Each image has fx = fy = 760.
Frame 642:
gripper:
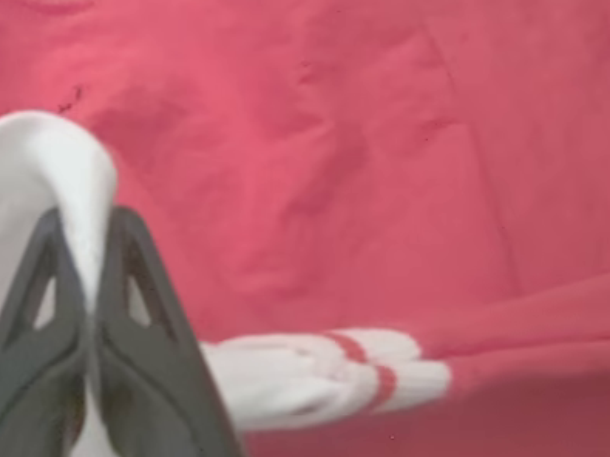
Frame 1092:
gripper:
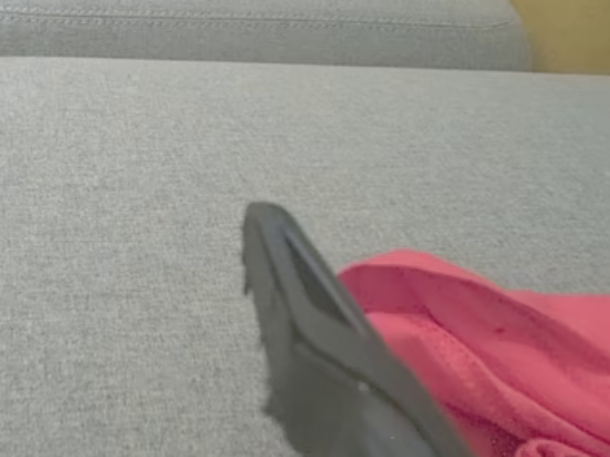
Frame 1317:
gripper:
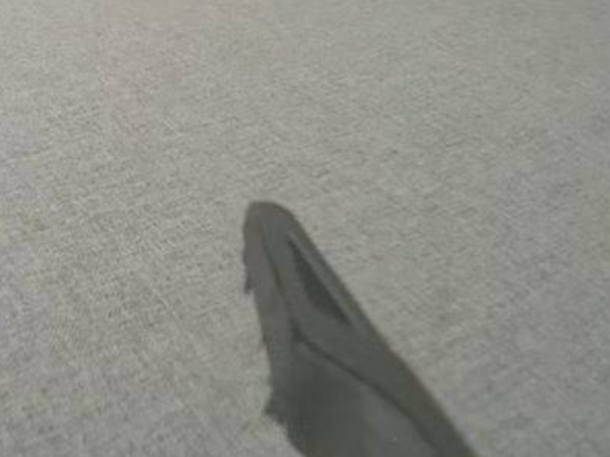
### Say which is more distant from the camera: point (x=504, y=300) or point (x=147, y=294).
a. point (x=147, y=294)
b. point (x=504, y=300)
b. point (x=504, y=300)

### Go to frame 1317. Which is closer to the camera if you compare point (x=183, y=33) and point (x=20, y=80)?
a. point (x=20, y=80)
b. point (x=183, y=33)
a. point (x=20, y=80)

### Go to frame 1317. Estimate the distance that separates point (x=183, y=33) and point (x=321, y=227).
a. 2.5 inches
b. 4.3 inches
b. 4.3 inches

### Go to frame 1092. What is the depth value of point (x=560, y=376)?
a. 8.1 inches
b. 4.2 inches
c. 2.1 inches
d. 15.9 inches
a. 8.1 inches

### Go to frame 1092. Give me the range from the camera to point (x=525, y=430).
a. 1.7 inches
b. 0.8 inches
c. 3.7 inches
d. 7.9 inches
d. 7.9 inches

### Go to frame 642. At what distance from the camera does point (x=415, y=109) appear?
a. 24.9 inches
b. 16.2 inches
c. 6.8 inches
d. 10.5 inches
d. 10.5 inches

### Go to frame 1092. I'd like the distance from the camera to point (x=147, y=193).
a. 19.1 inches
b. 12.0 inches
b. 12.0 inches

